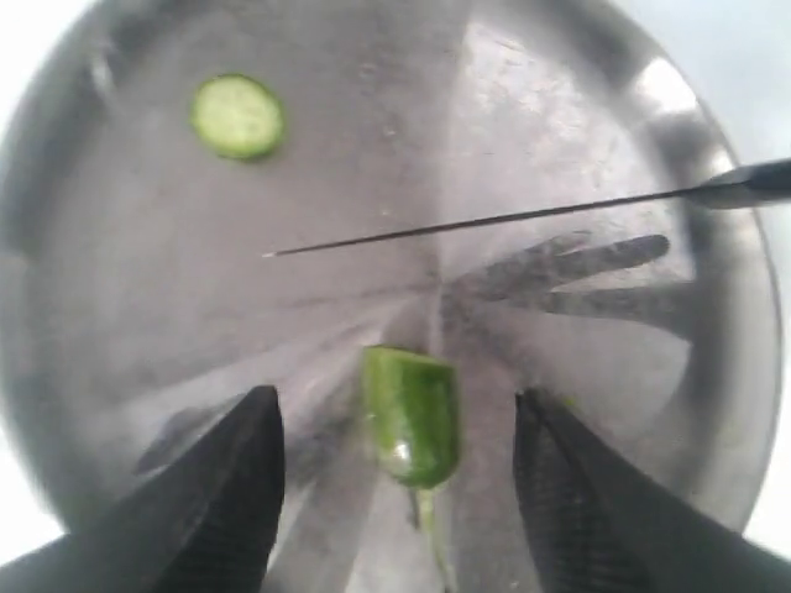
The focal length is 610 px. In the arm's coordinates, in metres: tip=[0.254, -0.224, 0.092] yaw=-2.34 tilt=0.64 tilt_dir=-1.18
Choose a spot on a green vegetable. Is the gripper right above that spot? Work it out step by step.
Green vegetable: at (237, 116)
Where the gripper would land: (332, 420)
Offset right in the image ≈ -0.033 m
Offset up in the image ≈ 0.090 m
Image right, in the arm's axes = (cos(yaw), sin(yaw)) = (cos(-2.34), sin(-2.34)) = (-0.696, -0.718)
Image up, in the arm's axes = (-sin(yaw), cos(yaw)) = (0.718, -0.696)
Move = offset right · image right + offset up · image up = -0.033 · (-0.696, -0.718) + 0.090 · (0.718, -0.696) = (0.088, -0.039) m
Target = tip + move = (0.254, -0.224) + (0.088, -0.039) = (0.342, -0.263) m
Length of the move = √(0.088² + (-0.039)²) = 0.096 m
Lined up (within 0.02 m)? 0.096 ≥ 0.02, so no
